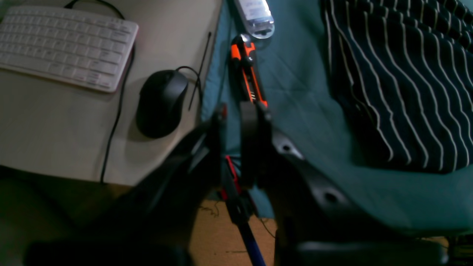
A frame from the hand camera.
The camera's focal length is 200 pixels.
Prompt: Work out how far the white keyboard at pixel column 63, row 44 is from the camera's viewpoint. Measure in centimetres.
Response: 31.7cm

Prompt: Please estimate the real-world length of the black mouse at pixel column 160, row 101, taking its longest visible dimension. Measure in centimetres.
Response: 10.4cm

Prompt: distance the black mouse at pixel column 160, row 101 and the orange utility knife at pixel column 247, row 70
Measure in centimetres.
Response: 13.7cm

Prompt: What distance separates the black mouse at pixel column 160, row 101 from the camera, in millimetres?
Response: 276mm

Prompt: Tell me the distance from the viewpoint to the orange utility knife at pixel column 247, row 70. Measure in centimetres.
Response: 31.3cm

